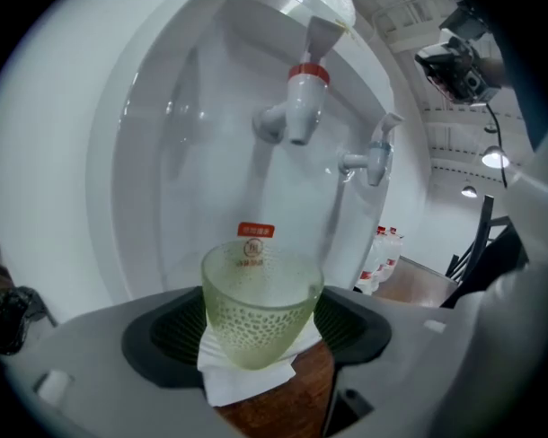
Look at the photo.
**Question:** Does pixel (222,334) fall at a range of less than 11 centimetres from the camera? (Y/N)
**Answer:** Y

**Question:** What is the distance between the camera and pixel (240,278), in cm? No need to be exact.
**Answer:** It's about 10 centimetres away.

**Question:** depth check: pixel (327,335) vs pixel (277,291), which is farther
**Answer:** The farther one is pixel (277,291).

**Question:** Checking: how far is pixel (191,291) from my camera right now, in cm? No need to be exact.
**Answer:** I'd say 7 centimetres.

**Question:** Distance of pixel (216,308) from the lens, in cm? No need to be exact.
**Answer:** Roughly 6 centimetres.

**Question:** Tell me the distance between pixel (222,334) and pixel (240,278). I need it in cm. No need to be exact.
**Answer:** ~4 centimetres

**Question:** Say whether pixel (226,319) is located less than 9.3 centimetres from the camera that shot this. (Y/N)
**Answer:** Y

